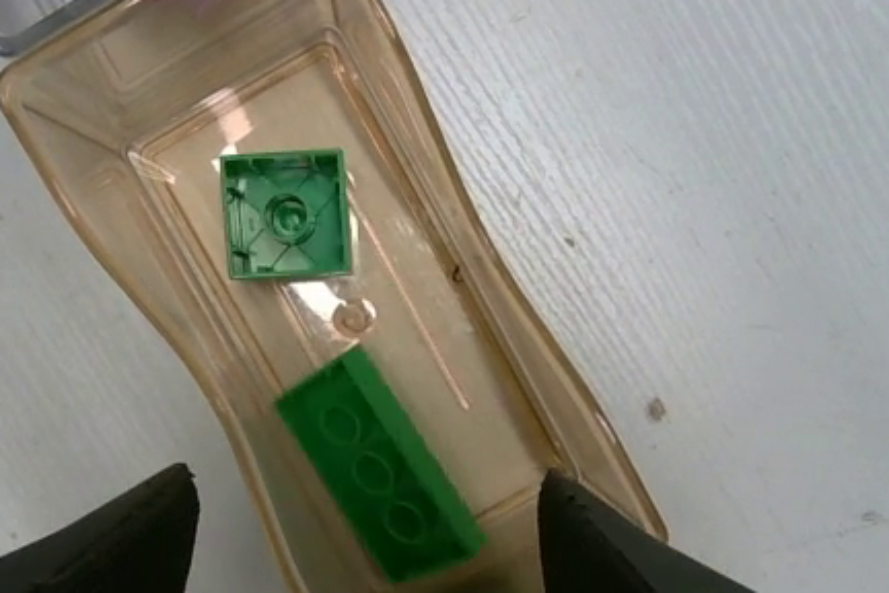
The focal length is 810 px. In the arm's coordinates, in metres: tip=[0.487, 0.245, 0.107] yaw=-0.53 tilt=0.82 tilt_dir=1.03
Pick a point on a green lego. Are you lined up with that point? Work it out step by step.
Green lego: pixel (394, 493)
Spot straight below the gripper: (373, 439)
Offset right in the image: about 0.006 m
Offset up in the image: about -0.015 m
Image right, in the arm's axes = (cos(yaw), sin(yaw)) = (cos(-0.53), sin(-0.53)) = (0.863, -0.506)
Image up, in the arm's axes = (-sin(yaw), cos(yaw)) = (0.506, 0.863)
Move = offset right * image right + offset up * image up = 0.006 * (0.863, -0.506) + (-0.015) * (0.506, 0.863) = (-0.002, -0.016) m
Target = tip + move = (0.487, 0.245) + (-0.002, -0.016) = (0.485, 0.229) m
Distance to move = sqrt((-0.002)^2 + (-0.016)^2) = 0.016 m
Lined up (within 0.02 m)? 0.016 < 0.02, so yes
